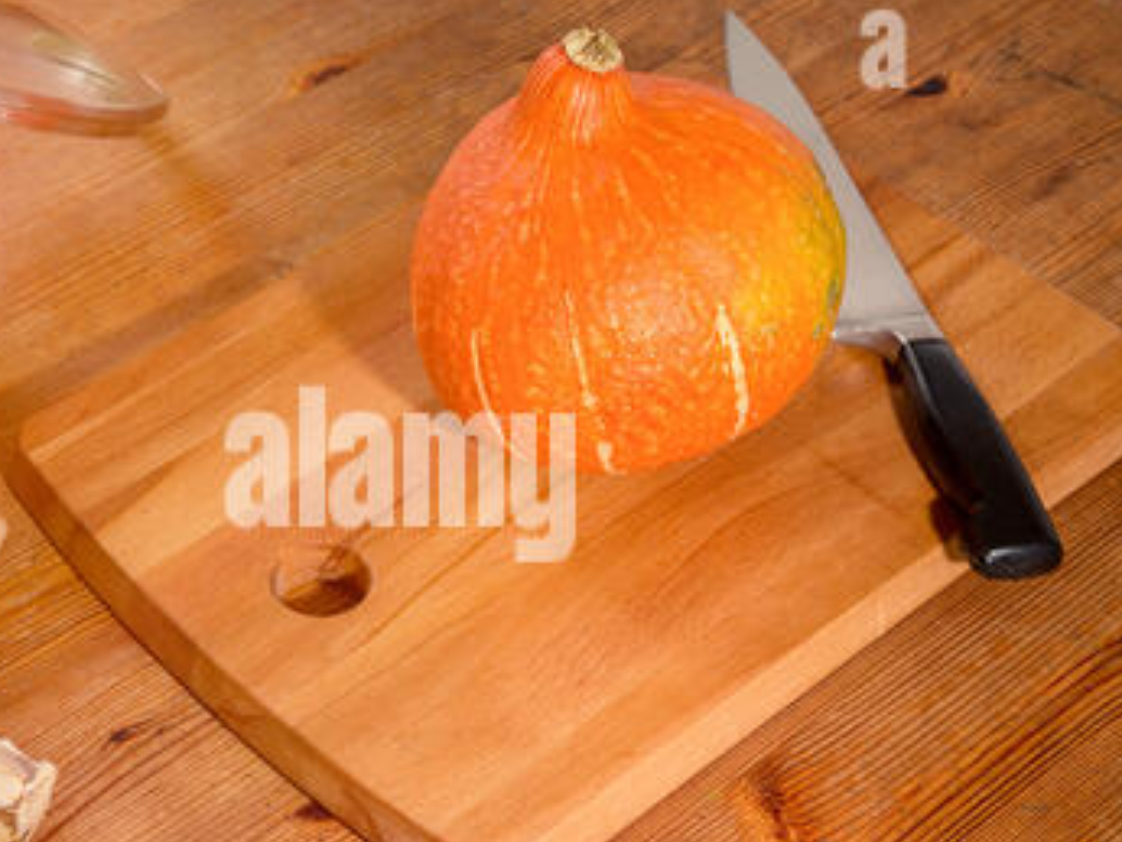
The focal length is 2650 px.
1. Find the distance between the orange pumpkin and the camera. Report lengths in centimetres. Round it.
94
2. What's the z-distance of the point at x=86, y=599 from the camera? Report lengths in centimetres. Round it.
104
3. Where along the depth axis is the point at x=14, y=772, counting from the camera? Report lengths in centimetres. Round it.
94
